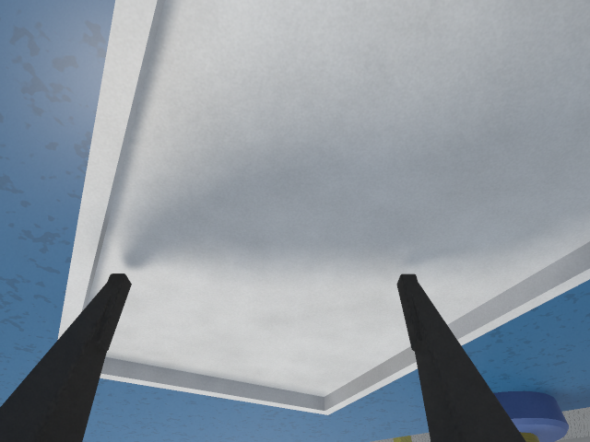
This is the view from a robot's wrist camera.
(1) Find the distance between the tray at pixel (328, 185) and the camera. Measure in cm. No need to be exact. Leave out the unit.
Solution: 11
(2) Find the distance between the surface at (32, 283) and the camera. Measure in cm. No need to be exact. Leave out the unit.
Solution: 15
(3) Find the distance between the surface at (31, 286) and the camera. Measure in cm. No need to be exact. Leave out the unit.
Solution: 15
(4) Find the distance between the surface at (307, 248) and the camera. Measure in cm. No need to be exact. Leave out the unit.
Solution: 13
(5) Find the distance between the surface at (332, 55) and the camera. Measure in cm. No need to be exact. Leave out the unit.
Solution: 8
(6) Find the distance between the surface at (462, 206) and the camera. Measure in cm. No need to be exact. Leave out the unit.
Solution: 12
